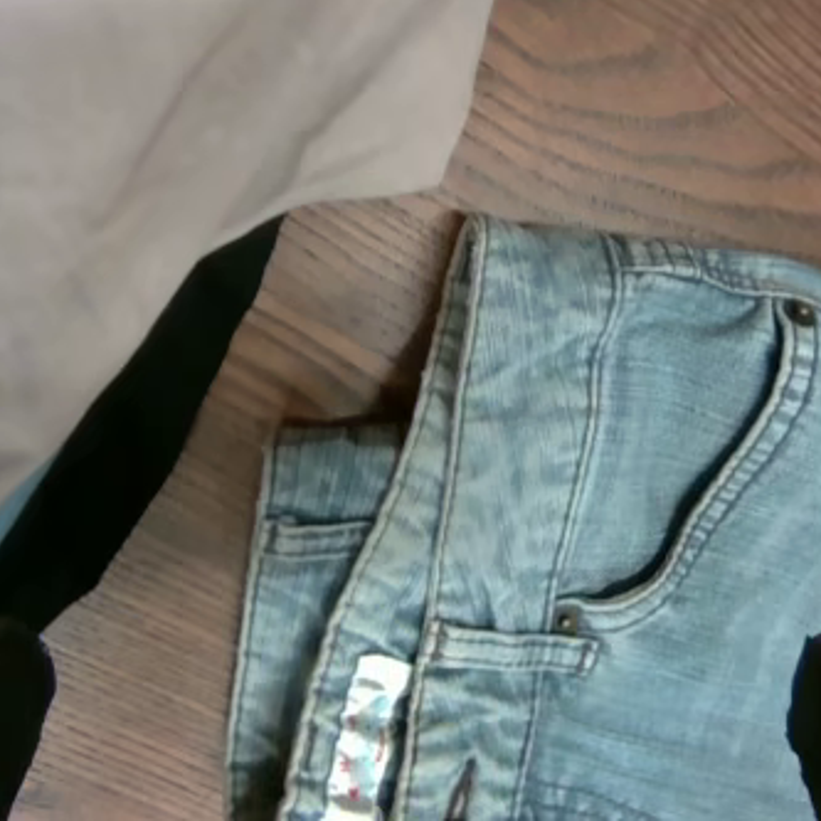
To keep a napkin apart from the denim @ (728, 462), which side of the photo, right or left, should it be placed on?
[A] right
[B] left
Answer:
[B]
In the camera's view, which way, left or right, should the denim @ (728, 462) be pushed to move it toward the gripper?
[A] right
[B] left
Answer:
[B]
